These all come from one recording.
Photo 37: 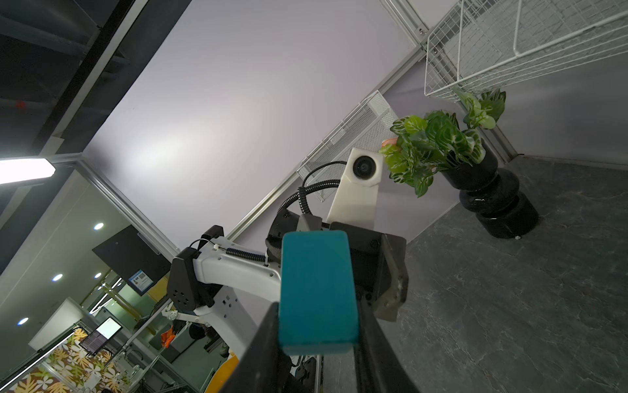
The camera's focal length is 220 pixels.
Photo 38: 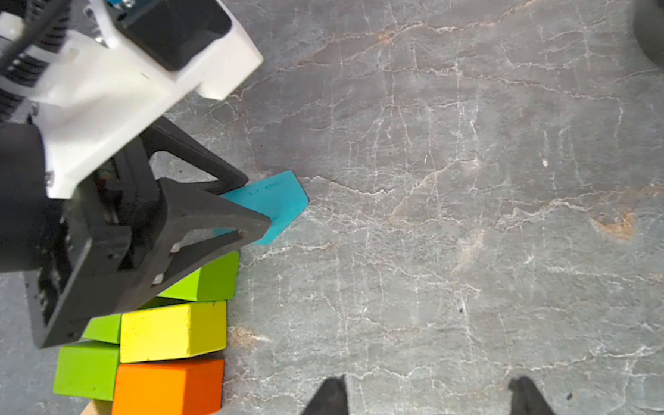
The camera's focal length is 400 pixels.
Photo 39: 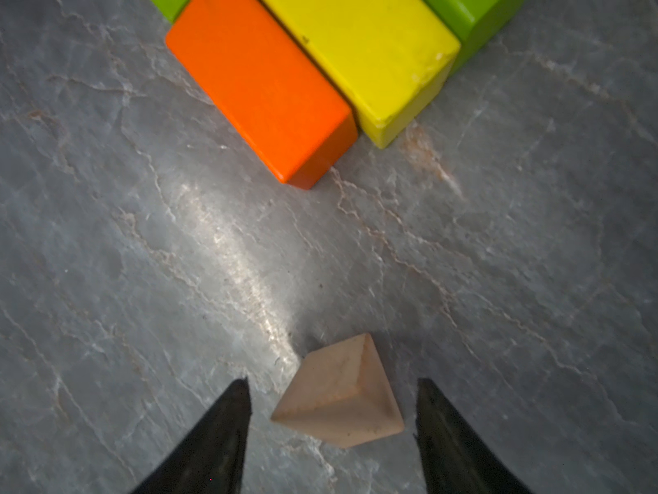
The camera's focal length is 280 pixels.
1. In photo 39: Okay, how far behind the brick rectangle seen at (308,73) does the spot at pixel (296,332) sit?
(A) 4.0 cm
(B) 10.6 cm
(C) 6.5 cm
(A)
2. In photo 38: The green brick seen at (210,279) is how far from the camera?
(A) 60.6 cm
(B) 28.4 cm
(B)
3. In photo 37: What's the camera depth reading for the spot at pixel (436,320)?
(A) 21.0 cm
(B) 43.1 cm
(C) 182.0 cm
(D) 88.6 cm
(B)
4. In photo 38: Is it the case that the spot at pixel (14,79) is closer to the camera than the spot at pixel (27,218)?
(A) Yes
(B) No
(A)
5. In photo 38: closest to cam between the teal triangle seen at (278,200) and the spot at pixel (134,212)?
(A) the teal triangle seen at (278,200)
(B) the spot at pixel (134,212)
(B)
